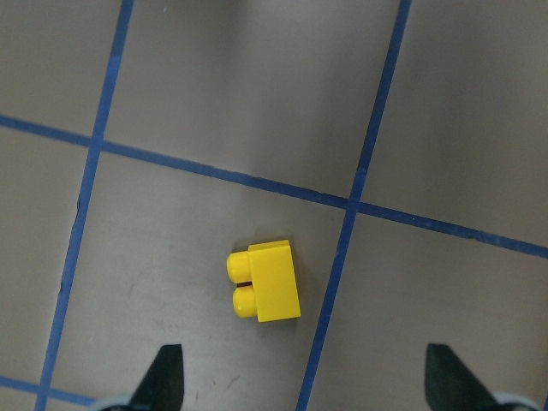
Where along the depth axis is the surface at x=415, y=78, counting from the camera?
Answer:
Around 0.360 m.
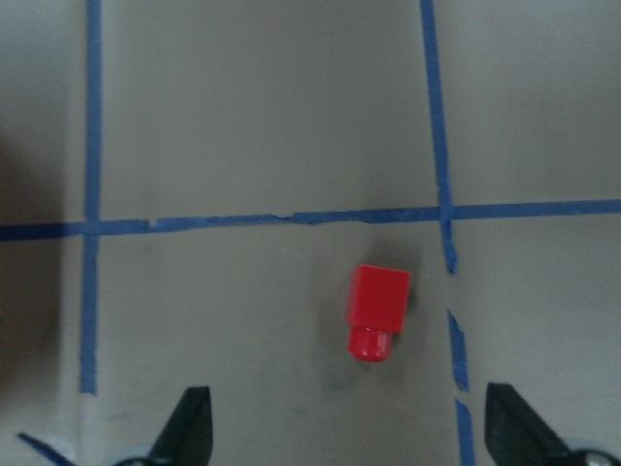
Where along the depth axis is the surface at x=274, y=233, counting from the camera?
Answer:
Around 0.301 m.
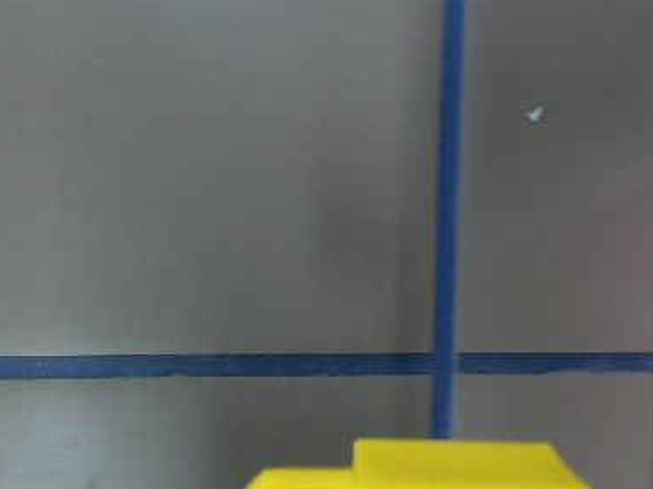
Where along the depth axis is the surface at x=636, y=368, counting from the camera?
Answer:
Around 0.376 m.
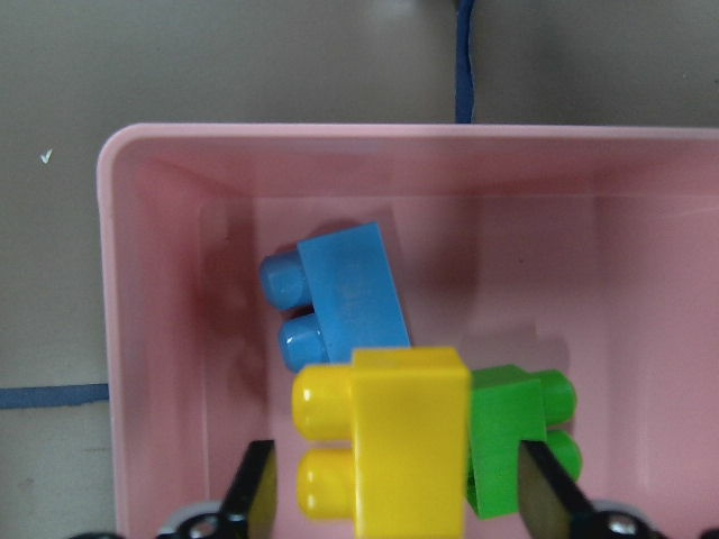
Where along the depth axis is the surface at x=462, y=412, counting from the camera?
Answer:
Around 0.166 m.
